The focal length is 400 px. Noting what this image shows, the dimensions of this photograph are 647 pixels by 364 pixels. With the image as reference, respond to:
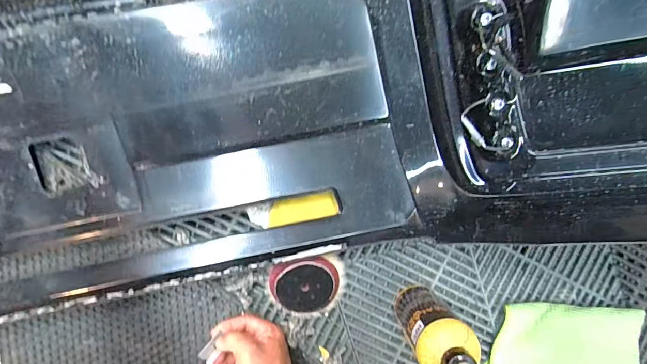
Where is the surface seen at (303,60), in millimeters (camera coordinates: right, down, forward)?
(-21, -140, 479)

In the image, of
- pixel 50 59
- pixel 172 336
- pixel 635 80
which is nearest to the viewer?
pixel 635 80

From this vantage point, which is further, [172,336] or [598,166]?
[172,336]

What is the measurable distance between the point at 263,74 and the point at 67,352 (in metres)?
0.42

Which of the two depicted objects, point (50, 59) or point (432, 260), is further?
point (432, 260)

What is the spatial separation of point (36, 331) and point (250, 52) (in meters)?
0.43

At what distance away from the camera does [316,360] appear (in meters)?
0.53

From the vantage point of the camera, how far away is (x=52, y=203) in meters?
0.52

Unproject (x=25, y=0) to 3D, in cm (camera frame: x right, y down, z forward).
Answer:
(-34.3, -21.0, 52.0)

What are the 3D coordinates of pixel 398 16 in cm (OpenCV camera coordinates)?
(9.6, -20.5, 50.0)

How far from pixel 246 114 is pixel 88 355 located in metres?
0.36

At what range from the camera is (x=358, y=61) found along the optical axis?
477 mm

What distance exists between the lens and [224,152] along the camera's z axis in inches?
20.04

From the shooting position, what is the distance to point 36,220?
1.709 feet

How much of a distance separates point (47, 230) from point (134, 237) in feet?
0.33

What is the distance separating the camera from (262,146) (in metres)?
0.51

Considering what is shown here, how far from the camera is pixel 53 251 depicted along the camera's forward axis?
526 millimetres

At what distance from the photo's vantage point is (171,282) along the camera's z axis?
48.9 centimetres

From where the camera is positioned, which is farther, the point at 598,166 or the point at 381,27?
the point at 381,27

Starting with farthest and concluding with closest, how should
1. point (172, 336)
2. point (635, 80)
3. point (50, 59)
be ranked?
point (172, 336) → point (50, 59) → point (635, 80)

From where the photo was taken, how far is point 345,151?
503 mm

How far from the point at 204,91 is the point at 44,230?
0.863 feet

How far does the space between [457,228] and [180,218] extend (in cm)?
34.9
